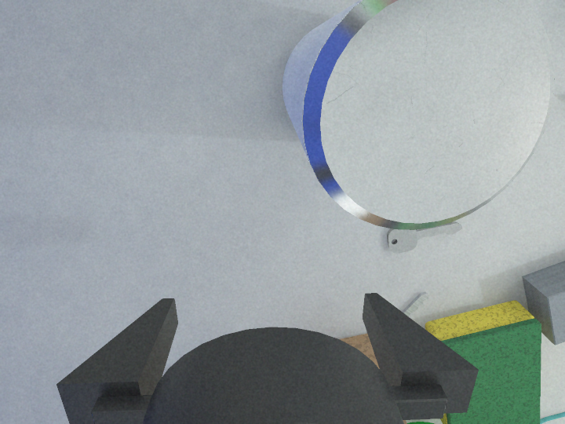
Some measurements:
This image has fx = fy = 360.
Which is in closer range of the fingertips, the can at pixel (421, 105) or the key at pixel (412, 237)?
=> The can
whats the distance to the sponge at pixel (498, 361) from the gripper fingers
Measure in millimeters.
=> 197 mm
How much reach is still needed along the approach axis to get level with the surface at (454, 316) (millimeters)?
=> 83 mm
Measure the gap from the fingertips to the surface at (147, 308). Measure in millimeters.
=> 139 mm
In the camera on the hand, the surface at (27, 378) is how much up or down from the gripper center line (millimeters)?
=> Down: 126 mm
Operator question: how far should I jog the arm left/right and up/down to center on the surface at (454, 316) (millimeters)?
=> Right: 136 mm, then down: 77 mm
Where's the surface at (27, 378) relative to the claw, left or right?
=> Left
